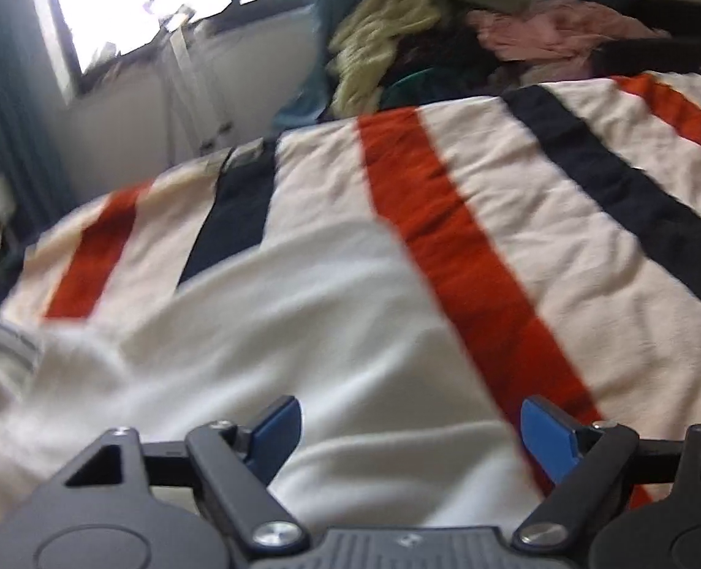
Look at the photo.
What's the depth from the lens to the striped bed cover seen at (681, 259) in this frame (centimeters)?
Estimated at 28 cm.
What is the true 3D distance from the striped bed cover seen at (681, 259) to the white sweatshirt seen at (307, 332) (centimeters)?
Roughly 27 cm.
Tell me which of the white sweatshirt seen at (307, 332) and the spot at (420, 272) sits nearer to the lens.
The white sweatshirt seen at (307, 332) is in front.
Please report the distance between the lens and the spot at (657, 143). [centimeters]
Around 43 cm.
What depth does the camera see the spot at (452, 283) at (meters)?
That's 0.32 m.
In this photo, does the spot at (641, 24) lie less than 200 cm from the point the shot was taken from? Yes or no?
yes
